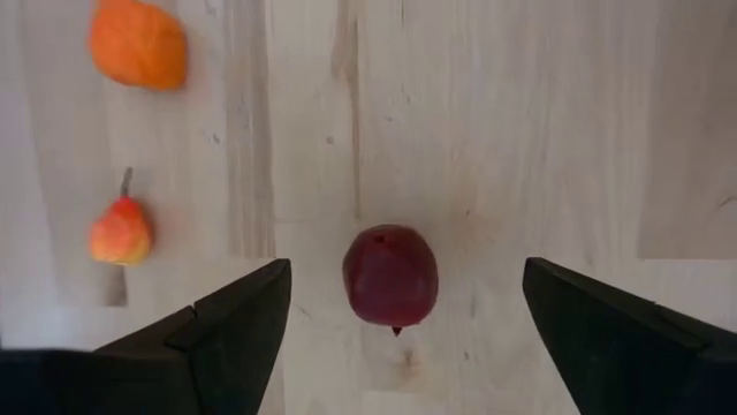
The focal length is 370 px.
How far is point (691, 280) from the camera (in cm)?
18.3
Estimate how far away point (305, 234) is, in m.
0.201
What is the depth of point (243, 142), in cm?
19.8
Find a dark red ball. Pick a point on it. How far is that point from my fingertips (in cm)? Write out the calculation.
Where the fingertips would meet: at (406, 272), depth: about 10.9 cm
Dark red ball: at (389, 274), depth: about 16.0 cm
Forward = object depth - fingertip depth = 16.0 - 10.9 = 5.1 cm
Right of the fingertips: about -0.2 cm
Down from the fingertips: about 1.0 cm
Straight-line distance = sqrt(forward^2 + right^2 + down^2) = sqrt(5.1^2 + (-0.2)^2 + 1.0^2) = 5.2 cm
